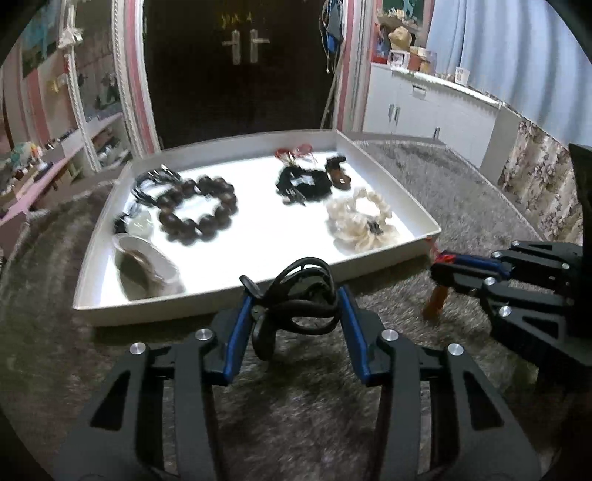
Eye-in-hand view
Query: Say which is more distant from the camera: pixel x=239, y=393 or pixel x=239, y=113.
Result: pixel x=239, y=113
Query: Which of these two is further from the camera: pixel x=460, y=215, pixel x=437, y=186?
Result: pixel x=437, y=186
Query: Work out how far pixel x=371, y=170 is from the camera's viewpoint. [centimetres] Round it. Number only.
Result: 28
